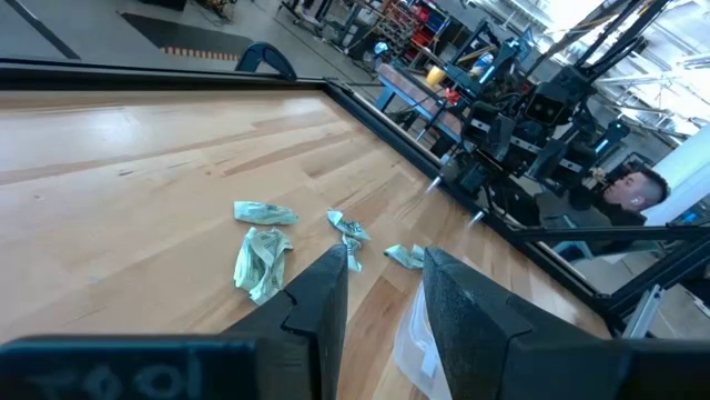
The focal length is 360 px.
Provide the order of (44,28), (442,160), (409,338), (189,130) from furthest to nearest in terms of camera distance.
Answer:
(44,28) → (442,160) → (189,130) → (409,338)

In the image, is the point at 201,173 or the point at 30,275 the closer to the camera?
the point at 30,275

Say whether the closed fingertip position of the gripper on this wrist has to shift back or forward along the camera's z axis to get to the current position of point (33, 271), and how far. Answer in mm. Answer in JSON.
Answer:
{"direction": "forward", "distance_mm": 87}

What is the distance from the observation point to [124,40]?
2.291 meters

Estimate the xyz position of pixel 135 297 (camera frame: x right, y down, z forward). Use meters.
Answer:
(-0.136, 0.057, 0.218)

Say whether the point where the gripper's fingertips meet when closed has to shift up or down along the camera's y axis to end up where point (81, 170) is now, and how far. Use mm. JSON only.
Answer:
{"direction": "up", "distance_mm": 44}

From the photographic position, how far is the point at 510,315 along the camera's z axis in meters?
0.067

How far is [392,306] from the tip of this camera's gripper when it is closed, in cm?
25.6

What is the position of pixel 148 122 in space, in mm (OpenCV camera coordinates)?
(-206, -80, 351)

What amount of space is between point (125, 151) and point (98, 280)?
13.5cm

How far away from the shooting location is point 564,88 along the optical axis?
20.65 inches

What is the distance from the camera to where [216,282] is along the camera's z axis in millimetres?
258

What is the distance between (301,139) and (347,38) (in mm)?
4665

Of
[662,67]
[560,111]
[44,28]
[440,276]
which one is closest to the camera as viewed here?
[440,276]

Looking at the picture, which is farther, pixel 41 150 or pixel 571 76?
pixel 571 76

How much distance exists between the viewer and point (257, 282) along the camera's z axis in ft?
0.885

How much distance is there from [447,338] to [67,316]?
20.6 centimetres

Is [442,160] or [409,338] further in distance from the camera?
[442,160]

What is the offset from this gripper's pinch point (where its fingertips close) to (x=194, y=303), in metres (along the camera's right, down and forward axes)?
(-0.118, 0.047, 0.128)

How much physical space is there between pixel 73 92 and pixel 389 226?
1.185 feet

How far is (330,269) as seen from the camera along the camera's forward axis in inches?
3.51

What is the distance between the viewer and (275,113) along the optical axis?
0.538m

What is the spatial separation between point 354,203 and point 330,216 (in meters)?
0.067

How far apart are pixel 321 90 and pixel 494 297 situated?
2.451 feet

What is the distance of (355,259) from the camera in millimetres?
373

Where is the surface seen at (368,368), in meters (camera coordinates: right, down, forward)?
(0.009, 0.127, 0.278)

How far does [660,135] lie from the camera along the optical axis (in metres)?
3.535
